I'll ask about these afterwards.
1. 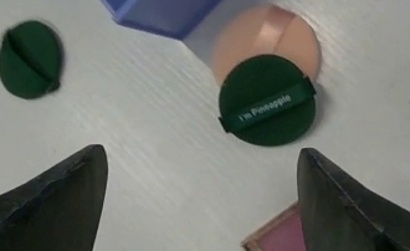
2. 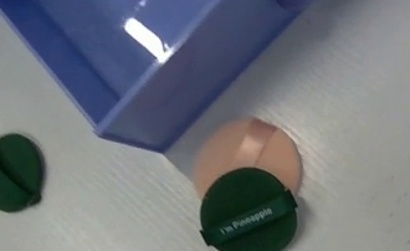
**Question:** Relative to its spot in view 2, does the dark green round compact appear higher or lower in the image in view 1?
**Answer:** Higher

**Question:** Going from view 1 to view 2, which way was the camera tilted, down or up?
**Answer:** Up

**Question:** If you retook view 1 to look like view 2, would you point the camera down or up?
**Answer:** Up

